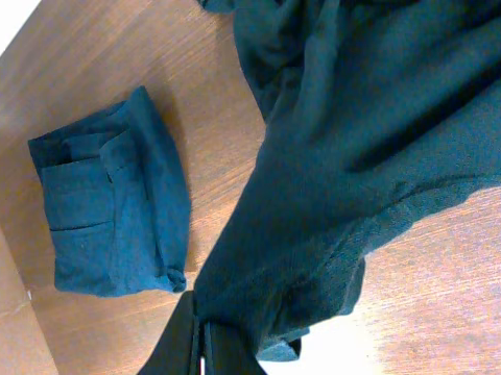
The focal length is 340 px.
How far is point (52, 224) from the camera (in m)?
0.522
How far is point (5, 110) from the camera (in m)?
0.635
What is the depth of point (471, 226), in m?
0.298
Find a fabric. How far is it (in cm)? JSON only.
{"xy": [106, 161], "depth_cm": 42.9}
